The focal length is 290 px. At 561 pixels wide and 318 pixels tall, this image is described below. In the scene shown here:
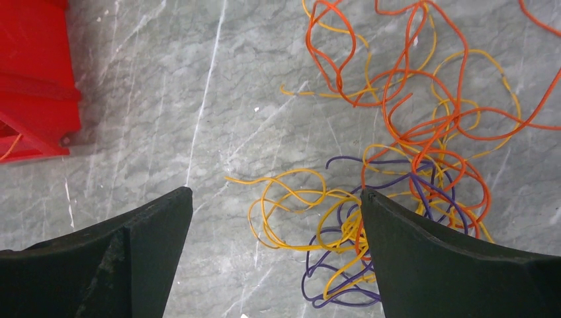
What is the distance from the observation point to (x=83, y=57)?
0.274 meters

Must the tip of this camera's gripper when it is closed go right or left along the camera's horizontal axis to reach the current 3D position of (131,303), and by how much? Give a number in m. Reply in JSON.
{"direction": "left", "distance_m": 0.044}

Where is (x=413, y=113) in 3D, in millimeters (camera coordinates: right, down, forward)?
(93, -32, 209)

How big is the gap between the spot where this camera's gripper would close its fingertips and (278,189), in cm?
8.7

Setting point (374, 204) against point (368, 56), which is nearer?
point (374, 204)

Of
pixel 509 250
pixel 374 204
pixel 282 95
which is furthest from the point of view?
pixel 282 95

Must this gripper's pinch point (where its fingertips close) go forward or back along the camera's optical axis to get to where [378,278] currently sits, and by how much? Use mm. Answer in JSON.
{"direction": "back", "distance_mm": 28}

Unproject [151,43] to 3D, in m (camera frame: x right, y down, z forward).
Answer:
(-0.121, -0.103, 0.256)

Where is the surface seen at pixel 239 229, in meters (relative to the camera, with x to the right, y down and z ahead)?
(-0.039, 0.061, 0.246)

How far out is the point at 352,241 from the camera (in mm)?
221

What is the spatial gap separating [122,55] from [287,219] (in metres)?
0.213

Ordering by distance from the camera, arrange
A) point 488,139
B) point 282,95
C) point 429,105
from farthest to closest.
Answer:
point 282,95
point 429,105
point 488,139

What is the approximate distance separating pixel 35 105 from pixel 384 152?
284 mm

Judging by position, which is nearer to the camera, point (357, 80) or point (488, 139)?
point (488, 139)

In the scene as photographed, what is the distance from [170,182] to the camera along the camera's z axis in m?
0.259

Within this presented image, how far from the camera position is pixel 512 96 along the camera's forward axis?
0.637ft

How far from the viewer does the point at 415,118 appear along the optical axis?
20.9cm

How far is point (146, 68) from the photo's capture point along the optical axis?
259mm

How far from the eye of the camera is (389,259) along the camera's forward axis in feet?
0.351

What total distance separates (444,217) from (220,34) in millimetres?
227

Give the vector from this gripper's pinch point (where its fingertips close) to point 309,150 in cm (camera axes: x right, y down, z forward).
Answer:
(2.5, -2.4, 7.9)

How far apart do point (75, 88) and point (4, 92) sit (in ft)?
0.211

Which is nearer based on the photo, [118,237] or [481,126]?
[118,237]

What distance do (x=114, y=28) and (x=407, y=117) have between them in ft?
0.889

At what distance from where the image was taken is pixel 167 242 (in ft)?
0.389

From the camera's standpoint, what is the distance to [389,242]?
107 millimetres

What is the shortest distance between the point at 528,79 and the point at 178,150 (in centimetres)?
27.2
